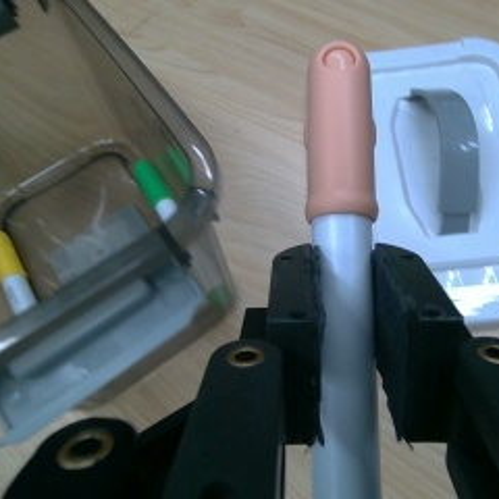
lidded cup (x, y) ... Not found
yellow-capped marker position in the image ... [5, 273]
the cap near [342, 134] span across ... 0.7in
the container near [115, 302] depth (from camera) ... 6.8in
